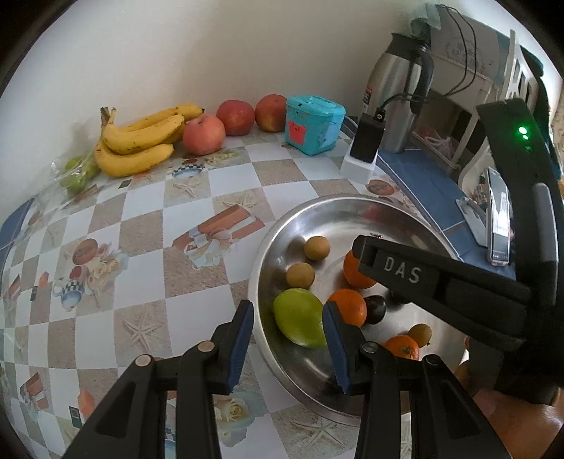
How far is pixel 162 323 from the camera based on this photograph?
0.553ft

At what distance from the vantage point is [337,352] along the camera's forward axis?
3.30 inches

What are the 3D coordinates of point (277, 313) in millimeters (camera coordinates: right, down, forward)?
(-6, 50, 162)

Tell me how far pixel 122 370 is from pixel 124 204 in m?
0.222

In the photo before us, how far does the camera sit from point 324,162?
33.0 centimetres

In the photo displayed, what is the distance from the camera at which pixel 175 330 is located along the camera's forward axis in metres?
0.167

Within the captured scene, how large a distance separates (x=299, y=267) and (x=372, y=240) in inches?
4.14

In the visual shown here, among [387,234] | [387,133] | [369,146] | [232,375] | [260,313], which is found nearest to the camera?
[232,375]

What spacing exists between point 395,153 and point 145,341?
51.8 cm

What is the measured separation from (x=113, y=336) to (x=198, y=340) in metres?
0.097

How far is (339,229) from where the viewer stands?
0.241 metres

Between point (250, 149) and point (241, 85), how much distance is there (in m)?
0.182

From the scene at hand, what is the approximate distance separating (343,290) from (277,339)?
0.067 m

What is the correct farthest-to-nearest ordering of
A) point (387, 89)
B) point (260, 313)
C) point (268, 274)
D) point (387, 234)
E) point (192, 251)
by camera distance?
point (387, 89) > point (387, 234) > point (192, 251) > point (268, 274) > point (260, 313)

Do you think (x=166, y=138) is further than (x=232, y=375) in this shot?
Yes

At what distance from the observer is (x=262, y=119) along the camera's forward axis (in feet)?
1.165

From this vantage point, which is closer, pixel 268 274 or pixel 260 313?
pixel 260 313

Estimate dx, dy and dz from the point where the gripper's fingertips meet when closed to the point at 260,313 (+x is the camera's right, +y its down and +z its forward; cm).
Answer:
(-1.8, 1.3, 2.4)

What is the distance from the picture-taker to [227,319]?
180mm

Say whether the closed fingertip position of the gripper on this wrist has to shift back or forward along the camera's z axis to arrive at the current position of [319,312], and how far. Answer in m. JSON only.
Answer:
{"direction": "forward", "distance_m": 0.026}

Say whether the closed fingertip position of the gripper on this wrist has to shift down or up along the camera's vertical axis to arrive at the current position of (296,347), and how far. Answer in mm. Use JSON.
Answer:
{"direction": "down", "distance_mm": 47}

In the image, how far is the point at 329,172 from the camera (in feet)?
1.028

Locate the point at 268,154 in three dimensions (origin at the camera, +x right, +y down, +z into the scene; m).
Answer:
(-0.028, -0.152, 0.326)

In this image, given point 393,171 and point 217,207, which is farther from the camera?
point 393,171

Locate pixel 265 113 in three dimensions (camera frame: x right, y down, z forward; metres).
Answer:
(-0.037, -0.250, 0.345)

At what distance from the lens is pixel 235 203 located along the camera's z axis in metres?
0.257

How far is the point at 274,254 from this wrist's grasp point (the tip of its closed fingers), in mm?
72
